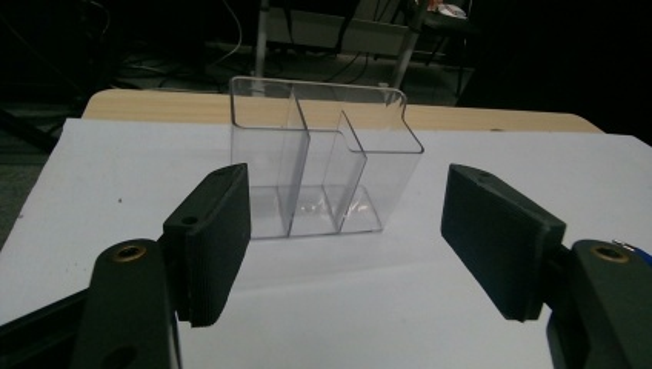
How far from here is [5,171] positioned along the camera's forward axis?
983mm

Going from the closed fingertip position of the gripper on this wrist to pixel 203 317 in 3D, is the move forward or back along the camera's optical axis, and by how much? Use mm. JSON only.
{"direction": "back", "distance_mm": 36}

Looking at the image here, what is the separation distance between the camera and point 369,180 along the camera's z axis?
234 mm

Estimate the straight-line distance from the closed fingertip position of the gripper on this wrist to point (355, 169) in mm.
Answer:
112

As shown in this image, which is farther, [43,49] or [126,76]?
[126,76]

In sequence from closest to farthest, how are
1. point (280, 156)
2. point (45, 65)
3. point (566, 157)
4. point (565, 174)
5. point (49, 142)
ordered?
point (280, 156)
point (565, 174)
point (566, 157)
point (49, 142)
point (45, 65)

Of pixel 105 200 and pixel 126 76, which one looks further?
pixel 126 76

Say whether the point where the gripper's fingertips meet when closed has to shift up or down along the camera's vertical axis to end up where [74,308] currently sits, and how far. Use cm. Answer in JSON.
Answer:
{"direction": "down", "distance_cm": 2.1}

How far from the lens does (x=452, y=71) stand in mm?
2221

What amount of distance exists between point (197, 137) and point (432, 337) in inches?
10.44

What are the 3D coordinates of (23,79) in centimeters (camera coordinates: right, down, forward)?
(-101.0, -35.3, 110.7)

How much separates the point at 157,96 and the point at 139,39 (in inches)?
57.76

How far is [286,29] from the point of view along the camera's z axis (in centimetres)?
143.6

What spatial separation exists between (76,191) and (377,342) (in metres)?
0.24

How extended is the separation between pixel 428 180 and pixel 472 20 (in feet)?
5.71

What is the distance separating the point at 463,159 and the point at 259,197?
10.27 inches

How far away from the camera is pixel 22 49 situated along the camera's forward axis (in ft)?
3.38

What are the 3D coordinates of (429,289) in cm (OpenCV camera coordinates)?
(7.7, 7.8, 24.8)

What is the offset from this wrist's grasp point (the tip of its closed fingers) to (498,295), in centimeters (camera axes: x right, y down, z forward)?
(3.4, 2.7, -2.7)

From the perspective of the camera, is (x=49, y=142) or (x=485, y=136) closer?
(x=485, y=136)

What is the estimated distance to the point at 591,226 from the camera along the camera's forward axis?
0.34m

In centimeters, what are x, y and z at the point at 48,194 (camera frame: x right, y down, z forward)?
(-20.3, 0.7, 24.2)

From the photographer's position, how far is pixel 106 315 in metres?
0.05

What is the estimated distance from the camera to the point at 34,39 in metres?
1.02

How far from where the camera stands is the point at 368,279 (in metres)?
0.24

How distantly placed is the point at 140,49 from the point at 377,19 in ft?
3.85

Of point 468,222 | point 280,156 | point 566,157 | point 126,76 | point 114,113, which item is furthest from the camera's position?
point 126,76
